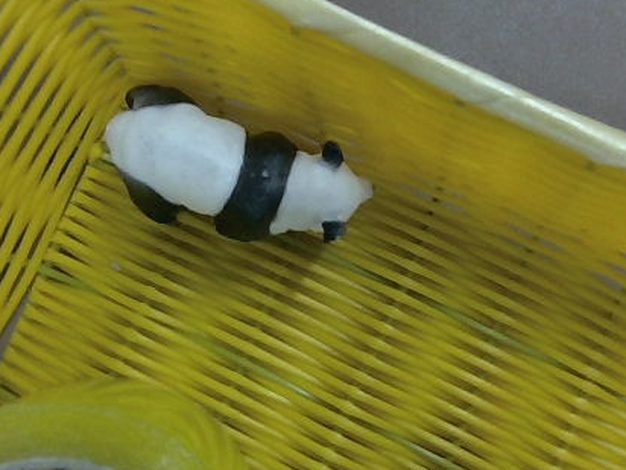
Q1. what depth is the point at [180, 142] at
Answer in inches.
A1. around 7.8 in

Q2. The point at [496, 355] is how far from the camera? Answer in inches.
A2. around 9.3 in

Q3. Is the point at [521, 332] set back farther from the camera than the point at [301, 19]? Answer yes or no.
A3. yes

